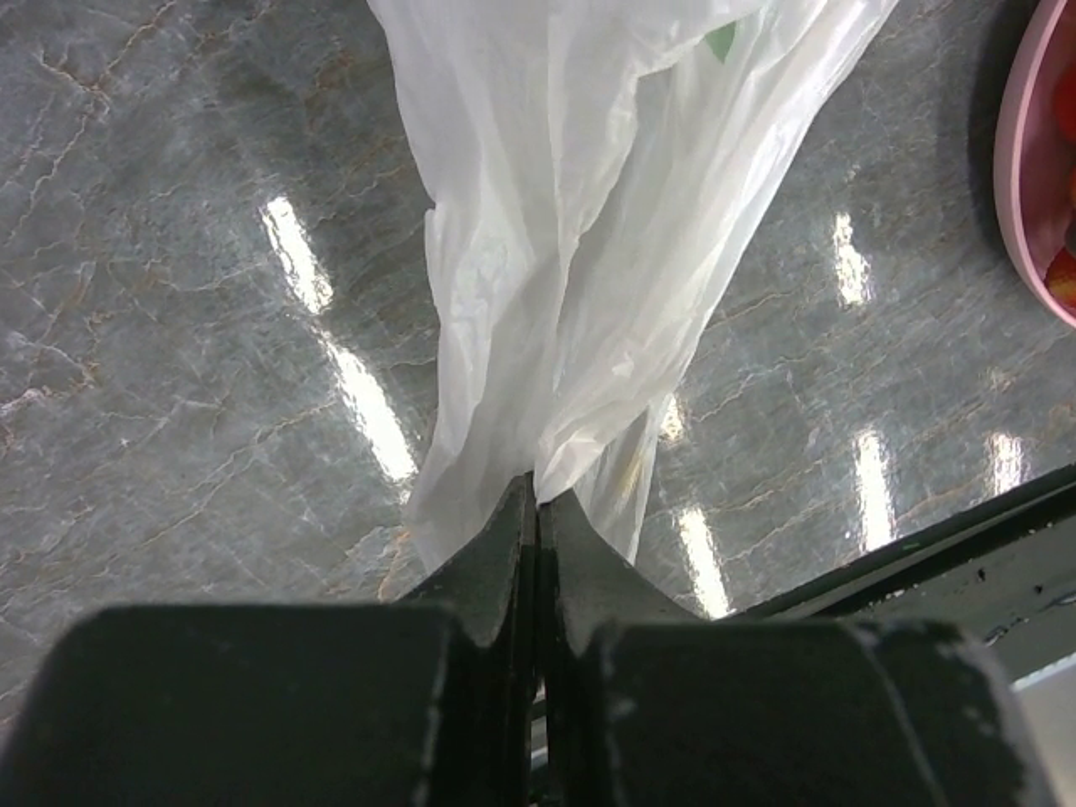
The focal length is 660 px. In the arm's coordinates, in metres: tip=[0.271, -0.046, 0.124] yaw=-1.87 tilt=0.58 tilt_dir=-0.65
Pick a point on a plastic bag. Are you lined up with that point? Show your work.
Plastic bag: at (602, 143)
Where the gripper would land: (478, 356)
Gap right in the picture ≈ 0.021 m
Gap up in the picture ≈ 0.074 m
Picture right, in the arm's axes = (cos(yaw), sin(yaw)) = (cos(-1.87), sin(-1.87)) = (-0.295, -0.956)
Picture up, in the arm's axes = (-sin(yaw), cos(yaw)) = (0.956, -0.295)
Move = gap right × picture right + gap up × picture up = 0.021 × (-0.295, -0.956) + 0.074 × (0.956, -0.295) = (0.065, -0.042) m
Target = tip + move = (0.271, -0.046) + (0.065, -0.042) = (0.336, -0.088) m
Distance to move = √(0.065² + (-0.042)²) = 0.077 m
Lined up (within 0.02 m)? 0.077 ≥ 0.02, so no
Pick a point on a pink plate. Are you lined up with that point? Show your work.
Pink plate: at (1033, 158)
Where the gripper would land: (478, 356)
Gap right in the picture ≈ 0.229 m
Gap up in the picture ≈ 0.072 m
Picture right, in the arm's axes = (cos(yaw), sin(yaw)) = (cos(-1.87), sin(-1.87)) = (-0.295, -0.956)
Picture up, in the arm's axes = (-sin(yaw), cos(yaw)) = (0.956, -0.295)
Move = gap right × picture right + gap up × picture up = 0.229 × (-0.295, -0.956) + 0.072 × (0.956, -0.295) = (0.001, -0.240) m
Target = tip + move = (0.271, -0.046) + (0.001, -0.240) = (0.272, -0.286) m
Distance to move = √(0.001² + (-0.240)²) = 0.240 m
Lined up (within 0.02 m)? 0.240 ≥ 0.02, so no
